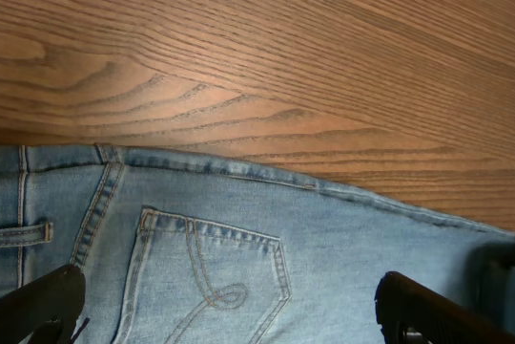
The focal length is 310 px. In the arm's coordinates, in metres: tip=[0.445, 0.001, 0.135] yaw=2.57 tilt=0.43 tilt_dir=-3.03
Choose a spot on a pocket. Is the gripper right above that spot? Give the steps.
Pocket: at (207, 295)
Spot straight below the gripper: (165, 183)
Error right in the image ≈ 0.029 m
Error up in the image ≈ -0.092 m
Image right, in the arm's axes = (cos(yaw), sin(yaw)) = (cos(2.57), sin(2.57)) = (-0.841, 0.541)
Image up, in the arm's axes = (-sin(yaw), cos(yaw)) = (-0.541, -0.841)
Move = error right * image right + error up * image up = 0.029 * (-0.841, 0.541) + (-0.092) * (-0.541, -0.841) = (0.025, 0.093) m
Target = tip + move = (0.445, 0.001) + (0.025, 0.093) = (0.470, 0.094) m
Length of the move = sqrt(0.025^2 + 0.093^2) = 0.096 m
Lined up (within 0.02 m)? 0.096 >= 0.02, so no
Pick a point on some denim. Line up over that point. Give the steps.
Denim: at (230, 251)
Spot straight below the gripper: (165, 183)
Error right in the image ≈ 0.050 m
Error up in the image ≈ -0.059 m
Image right, in the arm's axes = (cos(yaw), sin(yaw)) = (cos(2.57), sin(2.57)) = (-0.841, 0.541)
Image up, in the arm's axes = (-sin(yaw), cos(yaw)) = (-0.541, -0.841)
Move = error right * image right + error up * image up = 0.050 * (-0.841, 0.541) + (-0.059) * (-0.541, -0.841) = (-0.010, 0.077) m
Target = tip + move = (0.445, 0.001) + (-0.010, 0.077) = (0.435, 0.078) m
Length of the move = sqrt((-0.010)^2 + 0.077^2) = 0.078 m
Already lined up (within 0.02 m)? 0.078 >= 0.02, so no
